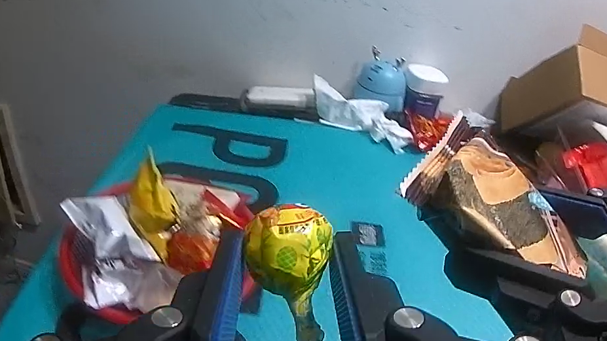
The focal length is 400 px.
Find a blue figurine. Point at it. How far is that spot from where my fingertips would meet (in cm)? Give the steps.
Where the fingertips would meet: pixel (282, 243), depth ≈ 13.1 cm
Blue figurine: pixel (380, 82), depth ≈ 63.2 cm
Ahead = object depth - fingertip depth = 63.2 - 13.1 = 50.1 cm
Right of the fingertips ≈ 15.8 cm
Down from the fingertips ≈ -12.5 cm
Distance = √(ahead² + right² + down²) = √(50.1² + 15.8² + (-12.5)²) = 54.0 cm
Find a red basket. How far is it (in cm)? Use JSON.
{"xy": [76, 279], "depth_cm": 27.4}
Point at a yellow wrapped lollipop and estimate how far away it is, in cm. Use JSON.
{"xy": [289, 251], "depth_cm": 10.5}
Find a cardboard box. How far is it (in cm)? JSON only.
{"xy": [587, 89], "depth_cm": 46.2}
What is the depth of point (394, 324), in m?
0.07
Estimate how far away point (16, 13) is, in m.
0.66
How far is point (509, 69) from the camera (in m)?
0.67
